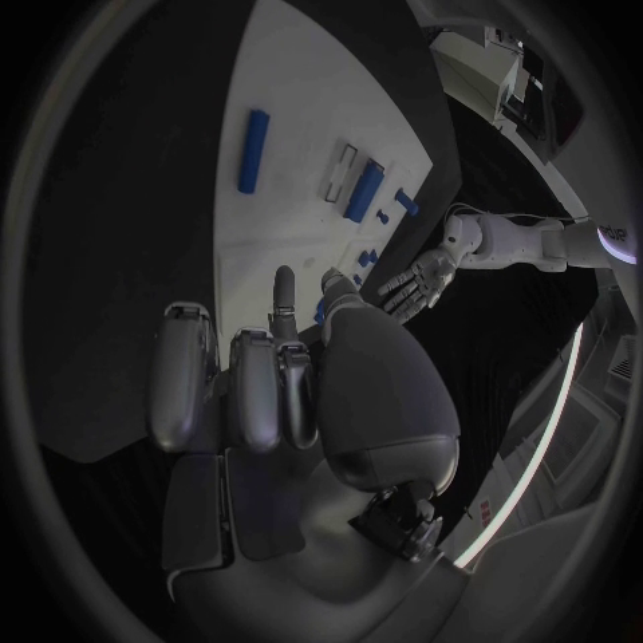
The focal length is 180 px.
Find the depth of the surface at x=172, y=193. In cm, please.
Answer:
9.5 cm
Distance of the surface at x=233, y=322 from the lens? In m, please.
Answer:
0.220 m
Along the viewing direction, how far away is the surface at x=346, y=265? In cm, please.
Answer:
34.1 cm
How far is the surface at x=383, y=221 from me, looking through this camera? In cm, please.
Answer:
27.3 cm
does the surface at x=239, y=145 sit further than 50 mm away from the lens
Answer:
yes
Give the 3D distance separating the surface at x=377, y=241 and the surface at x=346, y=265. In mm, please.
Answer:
88 mm
